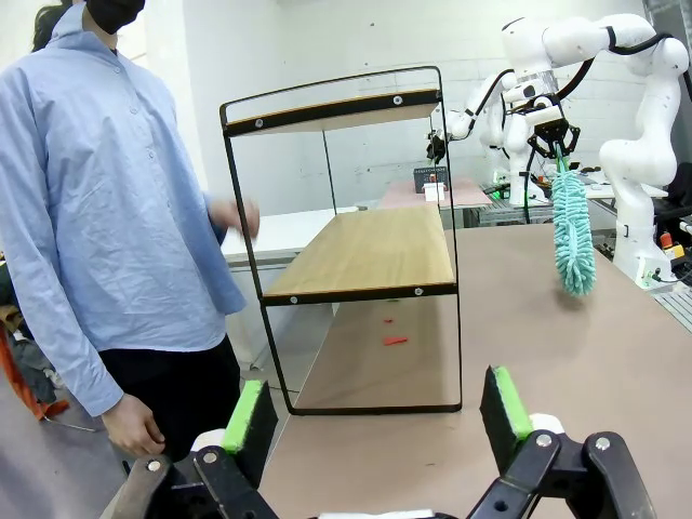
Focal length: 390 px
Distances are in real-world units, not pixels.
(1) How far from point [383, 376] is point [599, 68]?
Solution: 12.9 feet
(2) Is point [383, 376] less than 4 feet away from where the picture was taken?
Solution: Yes
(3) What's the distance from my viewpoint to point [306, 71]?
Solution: 11.0 feet
